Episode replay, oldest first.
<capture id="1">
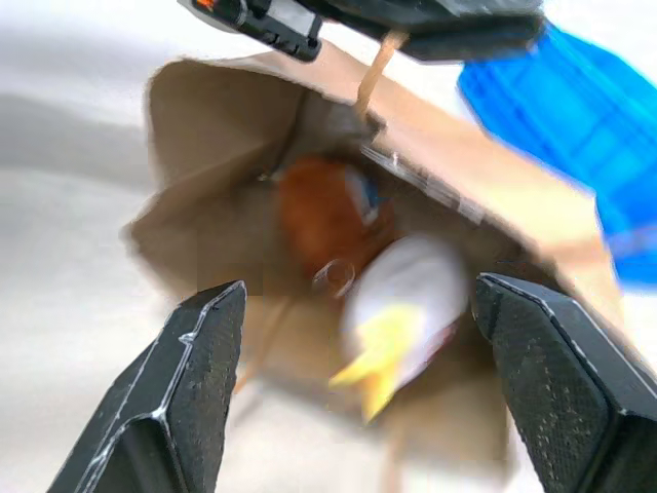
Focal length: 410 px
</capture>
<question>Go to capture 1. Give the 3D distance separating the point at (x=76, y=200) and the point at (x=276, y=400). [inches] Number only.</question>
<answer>6.1</answer>
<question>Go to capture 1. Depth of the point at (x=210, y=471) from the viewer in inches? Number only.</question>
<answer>2.8</answer>
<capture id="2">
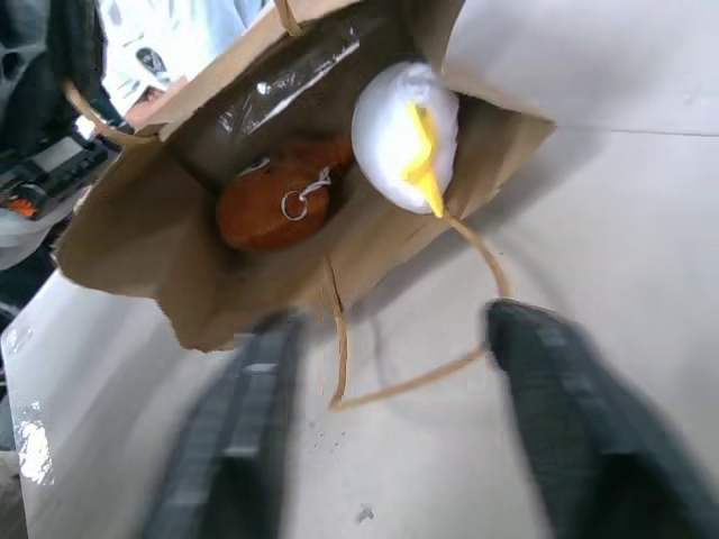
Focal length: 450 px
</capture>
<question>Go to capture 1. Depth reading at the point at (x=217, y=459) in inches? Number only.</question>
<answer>2.9</answer>
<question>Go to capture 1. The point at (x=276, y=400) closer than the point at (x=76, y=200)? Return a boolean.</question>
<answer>True</answer>
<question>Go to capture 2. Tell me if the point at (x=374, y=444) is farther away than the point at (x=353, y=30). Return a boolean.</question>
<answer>False</answer>
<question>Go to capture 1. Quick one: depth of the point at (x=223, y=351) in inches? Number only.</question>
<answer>3.3</answer>
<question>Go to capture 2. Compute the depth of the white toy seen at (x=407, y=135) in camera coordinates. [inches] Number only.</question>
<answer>7.1</answer>
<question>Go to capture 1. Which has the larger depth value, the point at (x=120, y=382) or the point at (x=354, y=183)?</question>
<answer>point at (x=354, y=183)</answer>
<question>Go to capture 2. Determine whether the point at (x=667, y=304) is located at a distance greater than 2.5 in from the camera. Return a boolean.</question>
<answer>True</answer>
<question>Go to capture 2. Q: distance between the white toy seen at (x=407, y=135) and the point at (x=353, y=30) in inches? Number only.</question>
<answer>3.0</answer>
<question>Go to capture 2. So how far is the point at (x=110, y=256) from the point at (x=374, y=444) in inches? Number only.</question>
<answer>5.8</answer>
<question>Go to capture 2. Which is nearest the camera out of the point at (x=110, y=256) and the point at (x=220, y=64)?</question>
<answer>point at (x=220, y=64)</answer>
